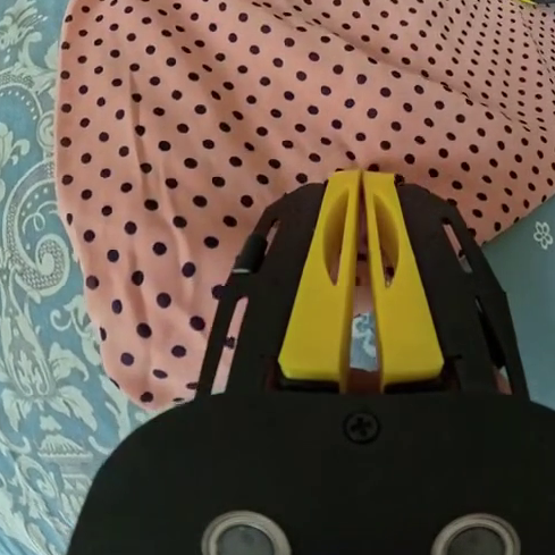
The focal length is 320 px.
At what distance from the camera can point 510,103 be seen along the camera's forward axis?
224mm

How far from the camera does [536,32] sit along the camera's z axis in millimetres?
240

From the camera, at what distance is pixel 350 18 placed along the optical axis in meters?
0.205

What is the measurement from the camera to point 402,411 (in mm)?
55

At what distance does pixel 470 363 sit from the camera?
62mm

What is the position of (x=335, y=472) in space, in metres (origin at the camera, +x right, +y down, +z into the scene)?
(0.008, 0.034, 0.051)

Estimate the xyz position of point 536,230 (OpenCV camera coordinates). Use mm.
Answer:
(252, -32, 243)

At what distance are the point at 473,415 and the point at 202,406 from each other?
0.168 ft

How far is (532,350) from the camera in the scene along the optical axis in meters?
0.234

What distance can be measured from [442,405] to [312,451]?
2.5 cm

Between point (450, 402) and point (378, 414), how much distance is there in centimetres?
1.4

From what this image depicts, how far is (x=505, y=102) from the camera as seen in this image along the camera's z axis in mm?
224

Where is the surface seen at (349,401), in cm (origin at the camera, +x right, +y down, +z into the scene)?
(1.2, 2.4, 5.9)

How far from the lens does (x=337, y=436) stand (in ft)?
0.181

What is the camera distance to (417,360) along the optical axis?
67 millimetres

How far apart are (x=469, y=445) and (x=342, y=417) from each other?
2.3 centimetres
